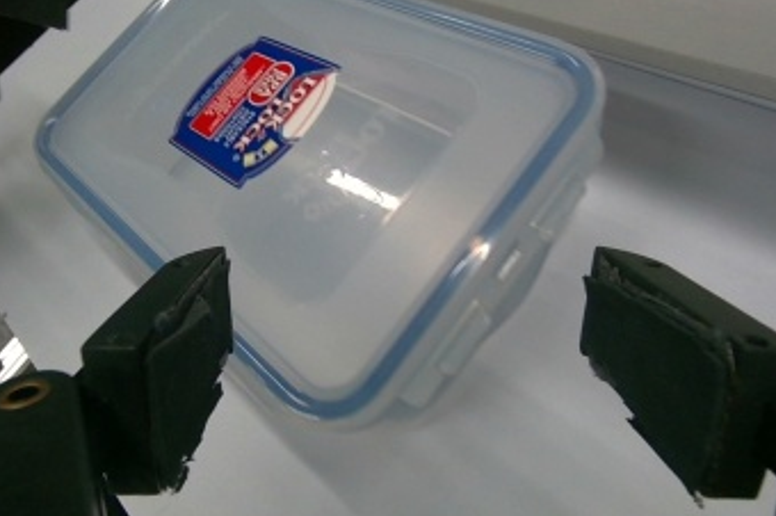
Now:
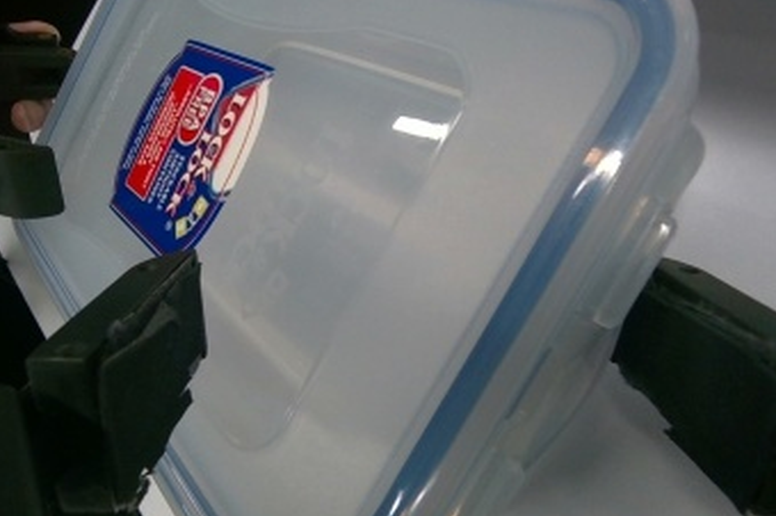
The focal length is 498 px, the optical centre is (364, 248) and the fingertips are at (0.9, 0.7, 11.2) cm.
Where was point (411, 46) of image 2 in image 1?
[441, 72]
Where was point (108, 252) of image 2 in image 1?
[162, 175]
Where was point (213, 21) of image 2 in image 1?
[284, 28]
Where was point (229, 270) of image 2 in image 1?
[295, 189]
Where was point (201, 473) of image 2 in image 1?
[252, 329]
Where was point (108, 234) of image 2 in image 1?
[167, 163]
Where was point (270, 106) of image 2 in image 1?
[333, 90]
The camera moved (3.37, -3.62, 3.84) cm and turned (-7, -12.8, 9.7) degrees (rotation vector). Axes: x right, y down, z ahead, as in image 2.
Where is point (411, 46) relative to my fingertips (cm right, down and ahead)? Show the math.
Match in image 1: (441, 72)
Lens distortion: small
With the camera's turn undone = (441, 72) rotated by (7, 12.8, -9.7) degrees = (528, -35)
Shift in x = 528 − 411 = 117 px
Pixels from centre = 528 − 364 = 164 px
Depth = (focal length × move right − pixels from centre × move ahead) / shift = (498 × 3.37 − 164 × 3.84) / 117 = (1678.26 − 629.76) / 117 = 1048.5 / 117 = 9.0 cm
Right of the camera = (x − centre x) × depth / focal length = (411 − 364) × 9.0 / 498 = 0.8 cm
Down from the camera = (y − centre y) × depth / focal length = (46 − 248) × 9.0 / 498 = -3.7 cm
Offset = (right, down, depth) − fingertips = (0.8, -3.7, 9.0) − (0.9, 0.7, 11.2) = (-0.1, -4.4, -2.2) cm
Between the fingers? no
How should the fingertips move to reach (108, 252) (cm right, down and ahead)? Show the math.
Match in image 1: (162, 175)
Lens distortion: small
With the camera's turn undone = (162, 175) rotated by (7, 12.8, -9.7) degrees = (266, 143)
Shift in x = 266 − 108 = 158 px
Pixels from centre = 266 − 364 = -98 px
Depth = (focal length × move right − pixels from centre × move ahead) / shift = (498 × 3.37 − (-98) × 3.84) / 158 = (1678.26 − (-376.32)) / 158 = 2054.58 / 158 = 13.0 cm
Right of the camera = (x − centre x) × depth / focal length = (108 − 364) × 13.0 / 498 = -6.7 cm
Down from the camera = (y − centre y) × depth / focal length = (252 − 248) × 13.0 / 498 = 0.1 cm
Offset = (right, down, depth) − fingertips = (-6.7, 0.1, 13.0) − (0.9, 0.7, 11.2) = (-7.6, -0.6, 1.8) cm
Between the fingers? no
